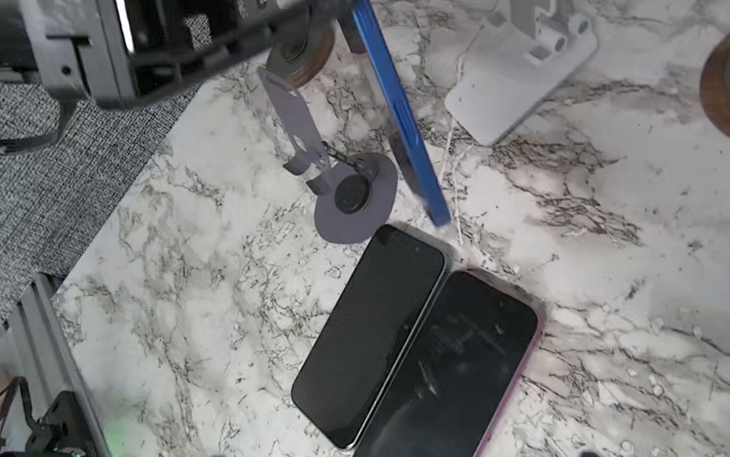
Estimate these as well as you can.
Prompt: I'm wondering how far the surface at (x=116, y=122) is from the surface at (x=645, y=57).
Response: The distance is about 629 mm.

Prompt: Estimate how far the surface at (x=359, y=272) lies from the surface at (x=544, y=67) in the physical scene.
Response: Looks like 204 mm.

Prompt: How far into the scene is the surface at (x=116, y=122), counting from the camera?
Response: 639 mm or so.

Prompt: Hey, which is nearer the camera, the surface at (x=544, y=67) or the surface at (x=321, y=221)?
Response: It looks like the surface at (x=544, y=67) is nearer.

